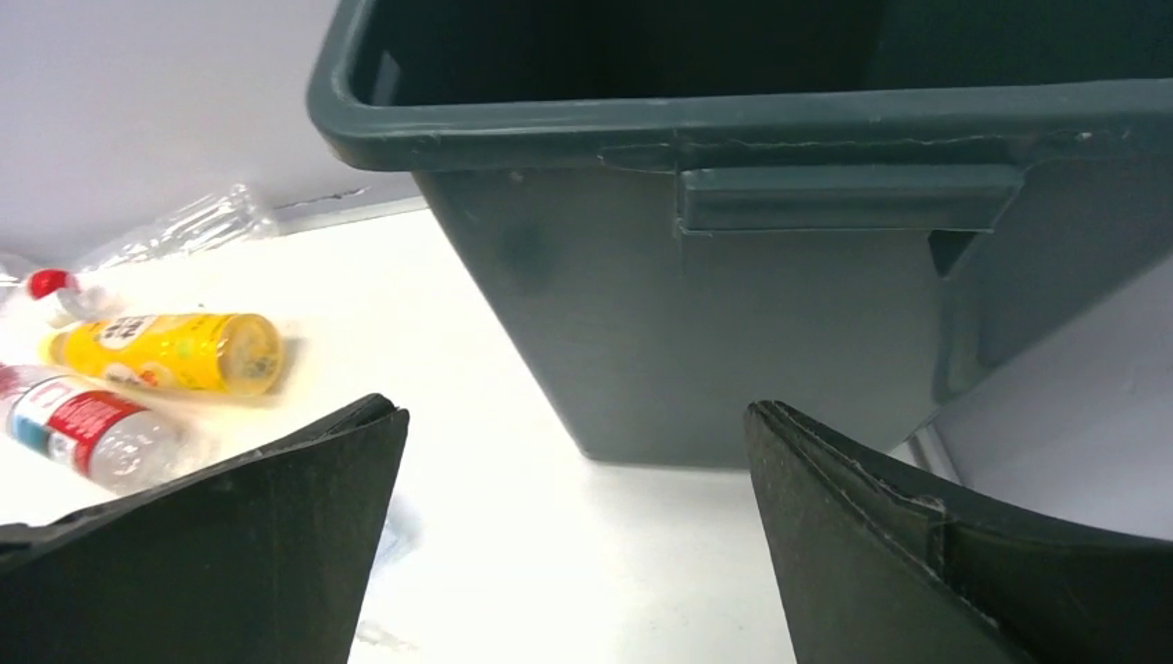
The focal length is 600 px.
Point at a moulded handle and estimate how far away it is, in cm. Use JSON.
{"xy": [845, 194], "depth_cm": 13.7}
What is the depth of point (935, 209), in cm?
13.9
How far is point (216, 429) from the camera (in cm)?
49.0
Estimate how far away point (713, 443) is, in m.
0.37
